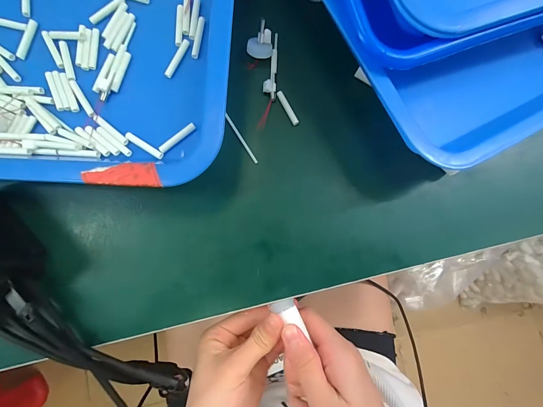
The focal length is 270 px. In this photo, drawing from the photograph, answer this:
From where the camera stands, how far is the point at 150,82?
0.21 meters

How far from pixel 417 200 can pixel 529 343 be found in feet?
3.91

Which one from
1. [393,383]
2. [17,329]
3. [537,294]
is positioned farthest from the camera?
[537,294]

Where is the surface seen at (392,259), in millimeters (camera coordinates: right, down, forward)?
(98, 45, 220)

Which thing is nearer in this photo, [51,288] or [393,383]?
[51,288]

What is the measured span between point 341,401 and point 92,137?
25.3 cm

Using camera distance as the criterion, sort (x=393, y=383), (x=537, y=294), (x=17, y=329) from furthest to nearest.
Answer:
(x=537, y=294) → (x=393, y=383) → (x=17, y=329)

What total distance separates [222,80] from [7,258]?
0.19 meters

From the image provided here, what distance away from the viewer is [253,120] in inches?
8.94

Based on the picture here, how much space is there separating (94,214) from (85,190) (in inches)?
0.75

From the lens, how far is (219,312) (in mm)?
209

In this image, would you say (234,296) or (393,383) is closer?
(234,296)

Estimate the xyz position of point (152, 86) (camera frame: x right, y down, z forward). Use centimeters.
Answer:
(-9.0, -8.8, 20.6)

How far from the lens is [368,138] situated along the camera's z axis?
0.754 ft

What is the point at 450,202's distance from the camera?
0.753 ft

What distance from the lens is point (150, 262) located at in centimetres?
21.6

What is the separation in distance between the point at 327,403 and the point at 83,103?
273 mm

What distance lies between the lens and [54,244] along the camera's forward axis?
0.21 m

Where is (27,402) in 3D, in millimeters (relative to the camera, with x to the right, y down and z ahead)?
(-721, 589, 809)

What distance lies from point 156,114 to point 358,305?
381 millimetres

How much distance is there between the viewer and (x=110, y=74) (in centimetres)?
20.2

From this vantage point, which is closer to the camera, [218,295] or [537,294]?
[218,295]

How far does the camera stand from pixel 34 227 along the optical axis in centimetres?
20.8
